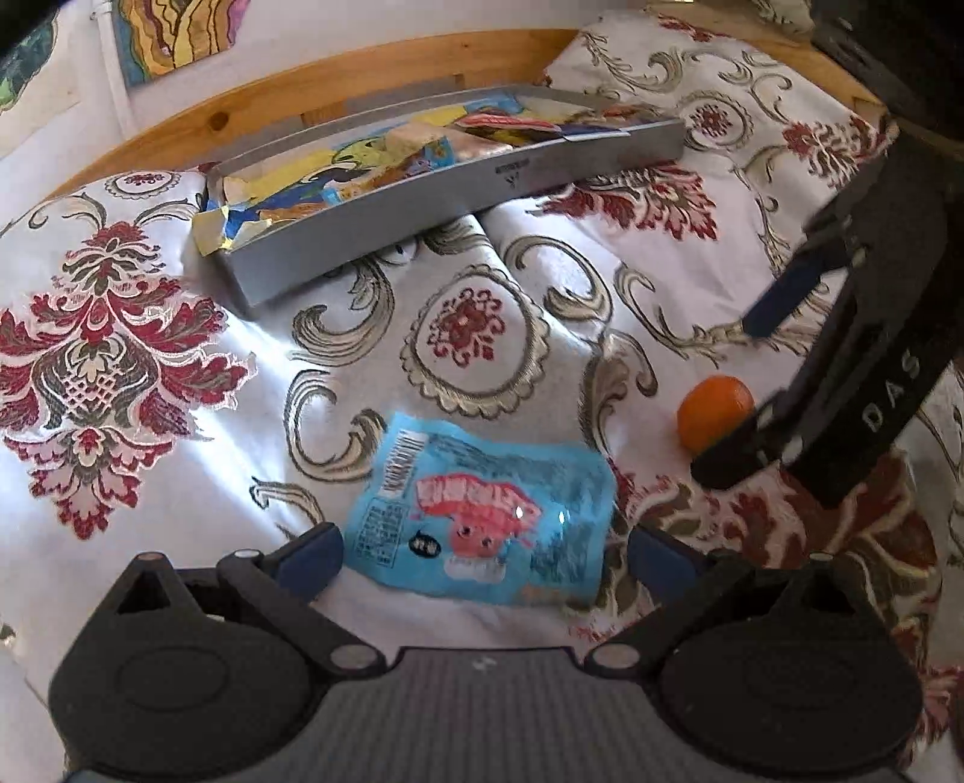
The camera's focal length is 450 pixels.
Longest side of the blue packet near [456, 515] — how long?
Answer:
about 9.0 cm
